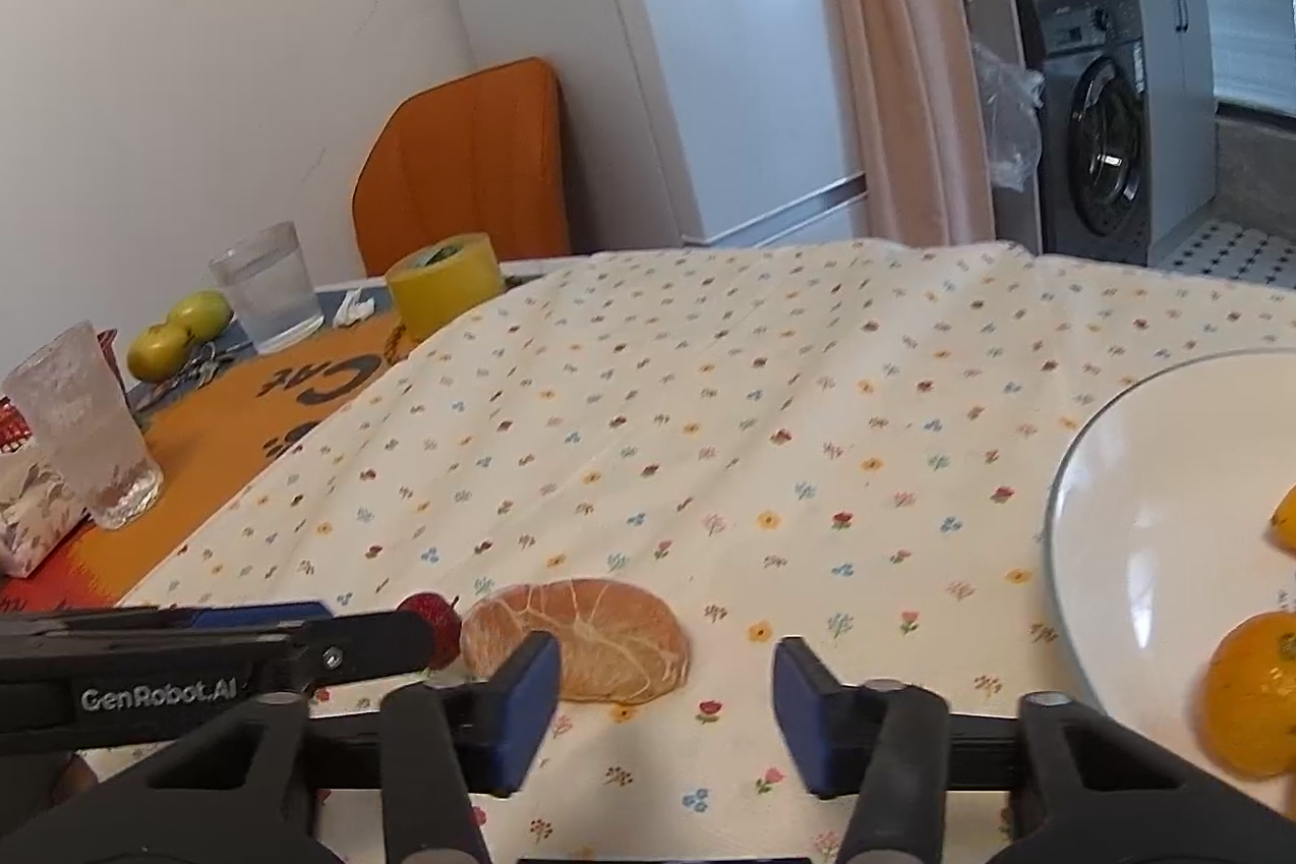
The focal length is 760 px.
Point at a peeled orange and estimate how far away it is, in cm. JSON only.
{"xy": [588, 640], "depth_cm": 21.7}
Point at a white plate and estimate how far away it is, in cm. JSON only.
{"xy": [1139, 499], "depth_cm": 19.4}
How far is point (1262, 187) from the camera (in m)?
1.791
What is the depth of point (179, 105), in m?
0.942
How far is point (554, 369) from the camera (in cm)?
39.8
